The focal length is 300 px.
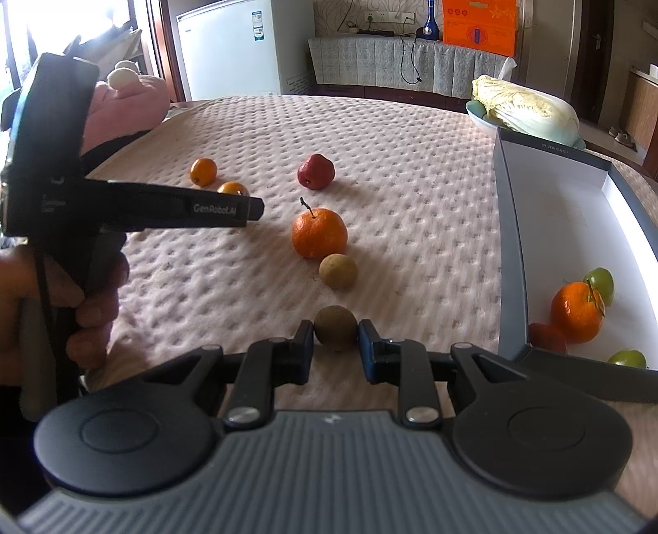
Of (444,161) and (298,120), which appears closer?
(444,161)

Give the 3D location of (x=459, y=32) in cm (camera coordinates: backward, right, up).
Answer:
(-121.0, 66.9, 117.1)

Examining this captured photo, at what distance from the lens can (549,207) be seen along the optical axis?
252 mm

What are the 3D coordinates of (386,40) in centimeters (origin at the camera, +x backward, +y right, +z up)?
(-139.2, 29.6, 119.0)

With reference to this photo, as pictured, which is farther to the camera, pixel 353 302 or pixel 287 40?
pixel 287 40

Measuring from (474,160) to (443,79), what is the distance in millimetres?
1439

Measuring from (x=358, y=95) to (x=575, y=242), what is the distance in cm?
179.1

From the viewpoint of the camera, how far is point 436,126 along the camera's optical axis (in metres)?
0.413

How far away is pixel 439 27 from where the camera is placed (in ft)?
4.699

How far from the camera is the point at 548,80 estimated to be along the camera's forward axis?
1.356m

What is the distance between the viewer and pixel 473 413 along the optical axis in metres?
0.053

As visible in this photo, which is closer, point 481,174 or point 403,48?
point 481,174

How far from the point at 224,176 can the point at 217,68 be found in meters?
1.884

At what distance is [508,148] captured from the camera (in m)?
0.311

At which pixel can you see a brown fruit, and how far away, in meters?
[335, 327], 0.136 meters

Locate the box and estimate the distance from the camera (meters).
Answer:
[510,263], 0.175 meters

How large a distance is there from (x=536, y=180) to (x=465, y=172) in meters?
0.091

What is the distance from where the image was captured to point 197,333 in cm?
17.9

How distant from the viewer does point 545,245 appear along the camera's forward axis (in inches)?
8.39
